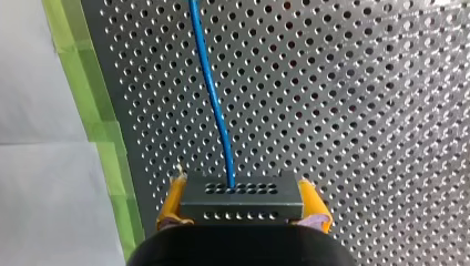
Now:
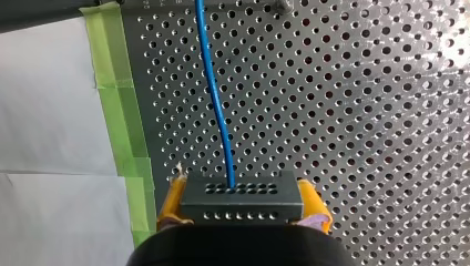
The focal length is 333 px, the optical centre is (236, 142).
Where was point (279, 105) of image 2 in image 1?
[244, 59]
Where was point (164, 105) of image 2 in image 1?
[127, 66]
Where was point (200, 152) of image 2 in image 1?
[168, 113]
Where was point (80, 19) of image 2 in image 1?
out of view
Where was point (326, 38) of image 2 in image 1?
out of view
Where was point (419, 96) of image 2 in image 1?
[384, 42]
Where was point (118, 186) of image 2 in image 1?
[89, 152]
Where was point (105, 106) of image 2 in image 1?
[67, 71]
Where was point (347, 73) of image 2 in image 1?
[311, 21]
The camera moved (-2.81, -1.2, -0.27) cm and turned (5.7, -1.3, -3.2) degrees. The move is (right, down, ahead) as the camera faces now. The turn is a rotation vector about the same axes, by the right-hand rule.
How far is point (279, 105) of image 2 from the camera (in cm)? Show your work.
In image 1: (244, 59)
Lens distortion: small
Corrected for the turn = (244, 59) rotated by (-5.7, 1.3, 3.2) degrees = (255, 94)
Parallax in x = 255 - 279 = -24 px
Pixels from centre = 255 - 236 = 19 px
Depth = (focal length * move right - pixels from centre * move ahead) / parallax = (333 * (-2.81) - 19 * (-0.27)) / (-24) = (-935.73 - (-5.13)) / (-24) = -930.6 / (-24) = 38.8 cm
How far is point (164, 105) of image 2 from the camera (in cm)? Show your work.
In image 1: (127, 66)
Lens distortion: small
Corrected for the turn = (127, 66) rotated by (-5.7, 1.3, 3.2) degrees = (141, 95)
Parallax in x = 141 - 164 = -23 px
Pixels from centre = 141 - 236 = -95 px
Depth = (focal length * move right - pixels from centre * move ahead) / parallax = (333 * (-2.81) - (-95) * (-0.27)) / (-23) = (-935.73 - 25.65) / (-23) = -961.38 / (-23) = 41.8 cm
